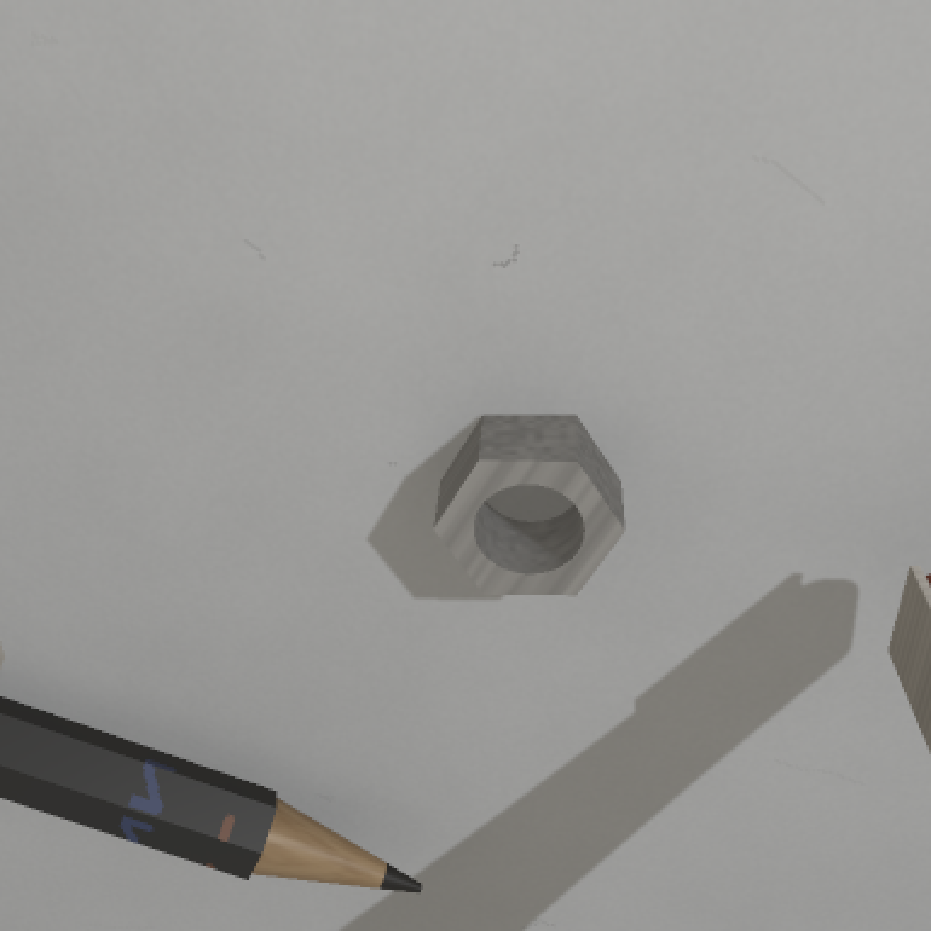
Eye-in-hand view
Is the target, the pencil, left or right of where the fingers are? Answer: Left
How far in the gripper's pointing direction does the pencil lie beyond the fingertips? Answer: ~0.6 cm
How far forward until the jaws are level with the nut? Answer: ~0.8 cm
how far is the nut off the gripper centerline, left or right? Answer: 0.7 cm right
